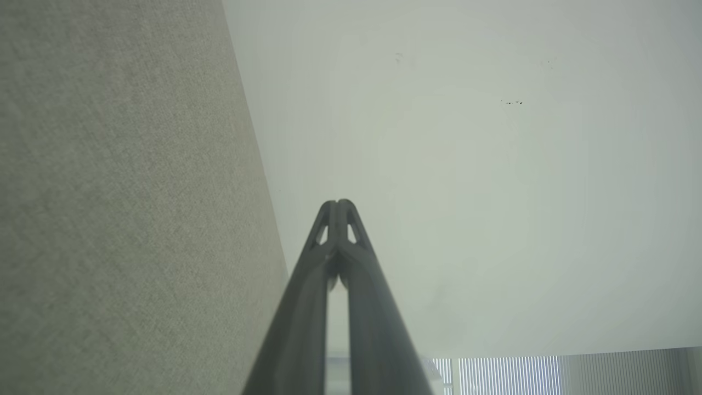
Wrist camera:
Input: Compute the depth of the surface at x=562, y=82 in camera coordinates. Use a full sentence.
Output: Seen from the camera, the surface at x=562, y=82 lies at a depth of 562 mm.
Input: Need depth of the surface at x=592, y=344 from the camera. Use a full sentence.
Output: The distance between the camera and the surface at x=592, y=344 comes out to 936 mm.
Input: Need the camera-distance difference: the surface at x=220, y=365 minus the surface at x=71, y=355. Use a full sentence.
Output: The depth of the surface at x=220, y=365 exceeds that of the surface at x=71, y=355 by 138 mm.
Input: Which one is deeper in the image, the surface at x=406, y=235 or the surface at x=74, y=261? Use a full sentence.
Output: Ranking the surface at x=74, y=261 and the surface at x=406, y=235 by depth, the farther comes out as the surface at x=406, y=235.
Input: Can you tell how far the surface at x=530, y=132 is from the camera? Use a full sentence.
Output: The z-distance from the camera to the surface at x=530, y=132 is 628 mm.
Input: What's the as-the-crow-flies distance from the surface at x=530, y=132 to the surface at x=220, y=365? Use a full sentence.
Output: distance from the surface at x=530, y=132 to the surface at x=220, y=365 is roughly 732 mm
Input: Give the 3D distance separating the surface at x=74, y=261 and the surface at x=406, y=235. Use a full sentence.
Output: Between the surface at x=74, y=261 and the surface at x=406, y=235, the distance is 752 mm.
